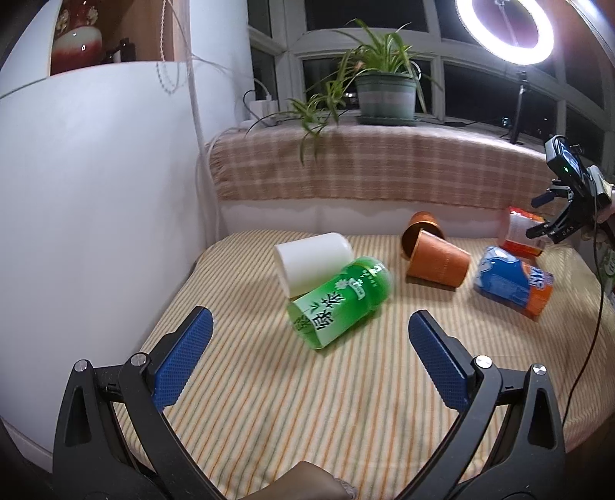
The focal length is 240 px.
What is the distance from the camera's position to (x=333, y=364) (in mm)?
230

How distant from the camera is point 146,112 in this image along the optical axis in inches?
11.02

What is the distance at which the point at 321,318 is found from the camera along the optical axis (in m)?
0.220

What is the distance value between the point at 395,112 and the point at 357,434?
1.733ft

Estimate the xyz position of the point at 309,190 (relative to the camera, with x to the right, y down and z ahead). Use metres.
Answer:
(0.002, -0.101, 0.446)

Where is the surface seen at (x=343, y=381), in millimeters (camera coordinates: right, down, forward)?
(35, 140, 211)

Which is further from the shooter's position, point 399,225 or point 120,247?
point 399,225

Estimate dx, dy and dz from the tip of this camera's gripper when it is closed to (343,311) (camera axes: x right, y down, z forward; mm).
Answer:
(36, 34, 103)

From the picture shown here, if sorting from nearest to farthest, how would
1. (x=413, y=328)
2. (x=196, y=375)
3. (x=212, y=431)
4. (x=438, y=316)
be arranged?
(x=413, y=328), (x=212, y=431), (x=196, y=375), (x=438, y=316)

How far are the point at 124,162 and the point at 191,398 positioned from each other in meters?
0.334

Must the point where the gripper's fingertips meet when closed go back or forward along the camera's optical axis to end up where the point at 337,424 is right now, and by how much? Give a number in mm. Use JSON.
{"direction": "forward", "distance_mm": 40}

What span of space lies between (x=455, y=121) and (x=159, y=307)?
1.328 meters

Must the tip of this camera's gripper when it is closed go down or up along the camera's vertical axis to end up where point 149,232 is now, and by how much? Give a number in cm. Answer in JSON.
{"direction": "up", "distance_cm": 5.4}

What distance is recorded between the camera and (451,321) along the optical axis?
9.87 inches

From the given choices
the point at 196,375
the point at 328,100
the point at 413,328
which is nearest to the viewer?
the point at 413,328

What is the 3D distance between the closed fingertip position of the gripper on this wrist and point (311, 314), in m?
0.097

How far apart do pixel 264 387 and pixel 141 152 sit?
14.96 inches

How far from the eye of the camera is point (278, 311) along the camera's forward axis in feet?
0.991

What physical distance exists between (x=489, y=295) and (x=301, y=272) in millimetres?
282

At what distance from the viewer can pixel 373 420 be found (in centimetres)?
16.8

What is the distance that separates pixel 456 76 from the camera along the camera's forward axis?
76.1cm

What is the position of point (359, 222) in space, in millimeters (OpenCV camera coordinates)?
(100, -42, 463)

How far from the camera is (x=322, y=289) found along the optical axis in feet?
0.813

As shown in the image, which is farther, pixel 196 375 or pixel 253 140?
pixel 253 140

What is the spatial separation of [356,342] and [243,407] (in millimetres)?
145

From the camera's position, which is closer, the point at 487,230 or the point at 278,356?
the point at 278,356

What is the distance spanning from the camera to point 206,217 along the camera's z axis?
48.8 centimetres
